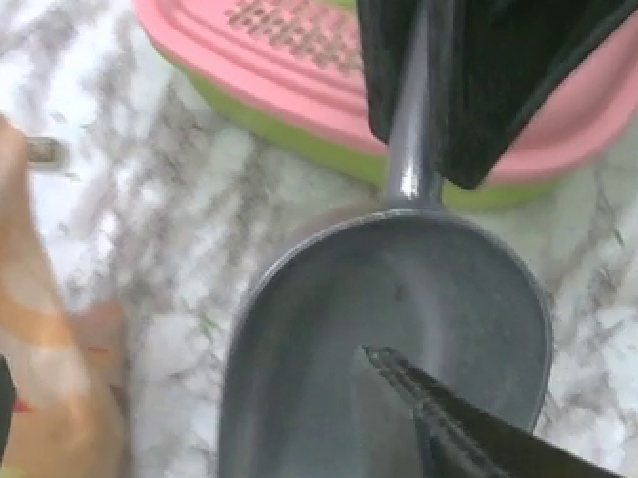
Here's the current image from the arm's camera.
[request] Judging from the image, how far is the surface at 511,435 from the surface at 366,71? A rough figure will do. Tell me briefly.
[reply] A string stretched from the surface at 511,435 to the surface at 366,71 would measure 11 cm.
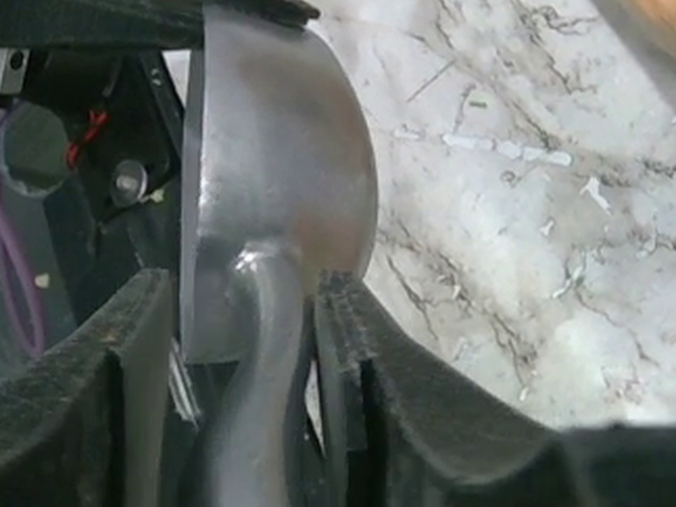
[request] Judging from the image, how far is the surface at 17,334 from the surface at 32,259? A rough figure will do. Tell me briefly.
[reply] A string stretched from the surface at 17,334 to the surface at 32,259 would measure 5 cm.
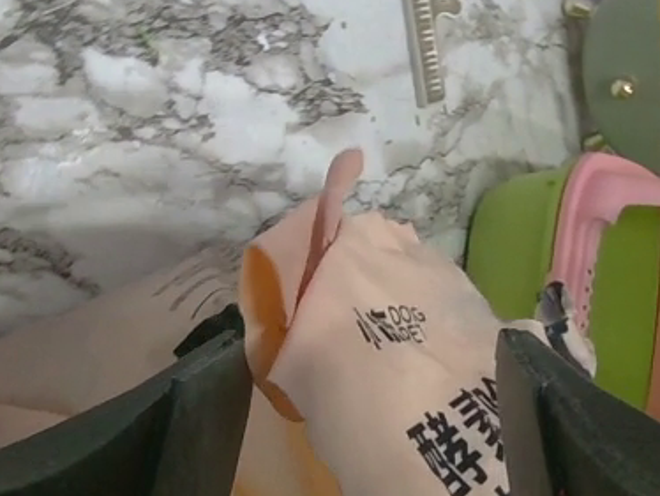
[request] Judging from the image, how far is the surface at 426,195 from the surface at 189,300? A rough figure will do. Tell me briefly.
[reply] A string stretched from the surface at 426,195 to the surface at 189,300 would measure 28 cm.
